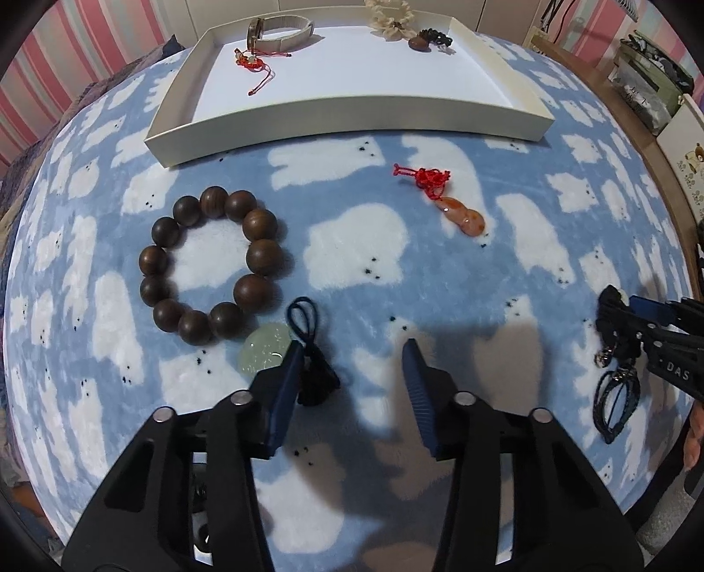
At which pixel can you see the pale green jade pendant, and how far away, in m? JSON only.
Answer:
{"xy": [263, 351], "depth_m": 0.128}

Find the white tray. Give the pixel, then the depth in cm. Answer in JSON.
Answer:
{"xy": [343, 126], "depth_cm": 16.6}

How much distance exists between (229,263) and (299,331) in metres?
0.057

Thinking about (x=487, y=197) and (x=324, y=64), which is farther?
(x=324, y=64)

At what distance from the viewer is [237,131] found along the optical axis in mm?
150

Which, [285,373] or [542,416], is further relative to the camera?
[285,373]

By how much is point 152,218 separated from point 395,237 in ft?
0.546

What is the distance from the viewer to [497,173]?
17.4 cm

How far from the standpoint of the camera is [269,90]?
188mm

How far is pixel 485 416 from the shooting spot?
0.064 meters

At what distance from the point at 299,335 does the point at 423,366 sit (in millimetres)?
66

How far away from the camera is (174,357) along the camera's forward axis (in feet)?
0.417

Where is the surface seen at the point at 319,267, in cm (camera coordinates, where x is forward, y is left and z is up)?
(14.6, 1.8, 0.7)

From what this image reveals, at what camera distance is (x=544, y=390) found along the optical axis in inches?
5.11

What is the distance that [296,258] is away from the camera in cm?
14.7

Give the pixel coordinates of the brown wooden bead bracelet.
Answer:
(210,271)

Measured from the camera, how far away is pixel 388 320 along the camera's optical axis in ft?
0.456

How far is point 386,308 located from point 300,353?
54 millimetres

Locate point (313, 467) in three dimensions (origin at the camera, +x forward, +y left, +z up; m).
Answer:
(0.115, 0.020, -0.096)

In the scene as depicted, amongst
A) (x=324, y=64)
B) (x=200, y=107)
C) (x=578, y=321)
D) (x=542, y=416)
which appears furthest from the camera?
(x=324, y=64)
